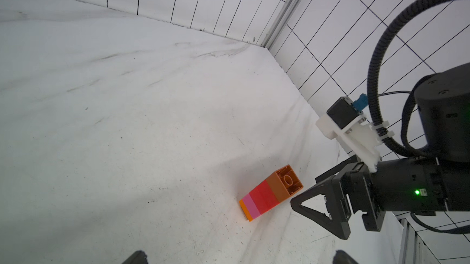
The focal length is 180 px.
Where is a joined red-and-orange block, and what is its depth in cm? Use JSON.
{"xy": [281, 184], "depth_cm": 20.9}
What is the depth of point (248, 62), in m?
0.533
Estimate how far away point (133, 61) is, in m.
0.304
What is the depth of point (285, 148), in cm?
40.6
